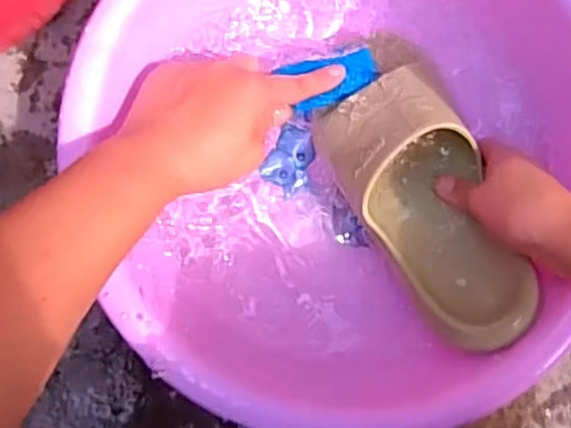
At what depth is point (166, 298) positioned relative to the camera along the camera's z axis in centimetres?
41.9

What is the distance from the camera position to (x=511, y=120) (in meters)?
0.472

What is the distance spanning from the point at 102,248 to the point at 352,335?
0.186 m

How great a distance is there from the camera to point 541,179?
37.8cm

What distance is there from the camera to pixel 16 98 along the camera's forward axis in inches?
19.79

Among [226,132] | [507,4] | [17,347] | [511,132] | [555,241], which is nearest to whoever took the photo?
[17,347]

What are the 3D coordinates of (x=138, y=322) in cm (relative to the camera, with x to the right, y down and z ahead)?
(-8.1, 6.0, 39.6)

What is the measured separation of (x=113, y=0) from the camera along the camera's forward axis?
1.316 feet

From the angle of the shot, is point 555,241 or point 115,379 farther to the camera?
point 115,379

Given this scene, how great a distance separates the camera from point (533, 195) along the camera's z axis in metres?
0.368

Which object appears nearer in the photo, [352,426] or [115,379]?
[352,426]

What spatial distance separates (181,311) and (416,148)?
0.188 meters

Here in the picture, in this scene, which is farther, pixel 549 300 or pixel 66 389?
pixel 66 389

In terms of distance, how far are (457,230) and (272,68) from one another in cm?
16.8

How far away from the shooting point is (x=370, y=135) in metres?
0.430

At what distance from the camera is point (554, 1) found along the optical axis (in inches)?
15.80

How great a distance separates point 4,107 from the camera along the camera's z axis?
50.2 cm

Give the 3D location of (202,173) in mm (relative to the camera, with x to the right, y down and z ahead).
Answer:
(-45, -24, 385)

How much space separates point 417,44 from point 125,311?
11.00 inches

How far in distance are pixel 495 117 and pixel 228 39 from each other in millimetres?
206

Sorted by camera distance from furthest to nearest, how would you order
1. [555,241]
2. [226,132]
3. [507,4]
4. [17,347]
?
[507,4] > [226,132] > [555,241] > [17,347]

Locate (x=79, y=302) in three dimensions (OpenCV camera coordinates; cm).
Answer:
(-8.9, 3.8, 31.3)

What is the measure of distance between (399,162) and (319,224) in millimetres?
77
